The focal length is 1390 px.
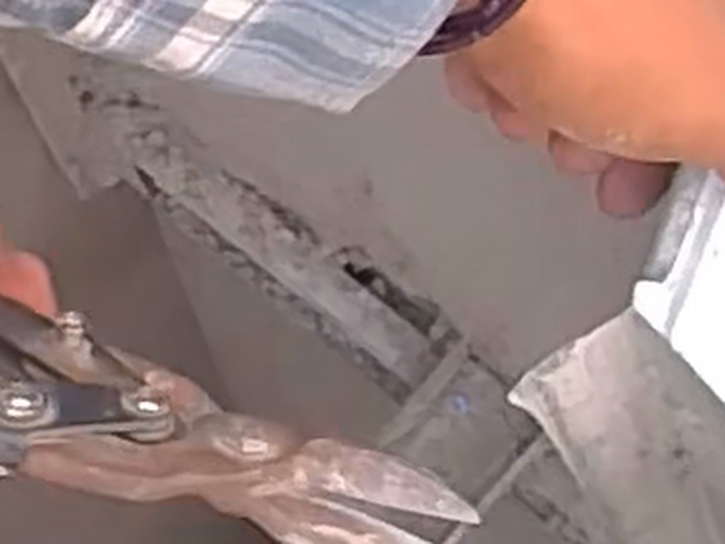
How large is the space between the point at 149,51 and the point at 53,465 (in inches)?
3.88

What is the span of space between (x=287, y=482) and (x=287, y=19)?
120 millimetres

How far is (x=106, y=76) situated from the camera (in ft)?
3.261

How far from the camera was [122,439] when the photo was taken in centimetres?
30.8

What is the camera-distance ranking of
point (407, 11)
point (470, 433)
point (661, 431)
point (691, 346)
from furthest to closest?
point (470, 433) → point (661, 431) → point (691, 346) → point (407, 11)

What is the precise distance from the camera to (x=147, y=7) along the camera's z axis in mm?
240

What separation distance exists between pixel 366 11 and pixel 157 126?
780 mm

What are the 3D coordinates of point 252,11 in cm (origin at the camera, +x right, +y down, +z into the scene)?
(-1.9, -4.6, 24.4)

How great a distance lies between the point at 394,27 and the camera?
252mm

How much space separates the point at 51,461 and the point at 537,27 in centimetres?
13.7

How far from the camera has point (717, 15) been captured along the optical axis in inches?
11.60

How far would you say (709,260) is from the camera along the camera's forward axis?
356 millimetres

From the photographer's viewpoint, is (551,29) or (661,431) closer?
(551,29)

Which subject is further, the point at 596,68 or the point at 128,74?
the point at 128,74

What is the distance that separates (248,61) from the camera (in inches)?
10.14

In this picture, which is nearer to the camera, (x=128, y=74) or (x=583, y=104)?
(x=583, y=104)

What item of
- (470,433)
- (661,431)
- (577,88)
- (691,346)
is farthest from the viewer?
(470,433)

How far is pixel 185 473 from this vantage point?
0.998ft

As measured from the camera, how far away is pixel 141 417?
31.6 cm

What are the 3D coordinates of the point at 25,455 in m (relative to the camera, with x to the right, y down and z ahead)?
(-0.073, 0.040, 0.298)

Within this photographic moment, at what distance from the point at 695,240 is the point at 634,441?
0.300 feet

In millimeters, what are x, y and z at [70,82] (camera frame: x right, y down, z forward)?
(-203, -132, 963)

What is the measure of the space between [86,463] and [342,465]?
61 mm
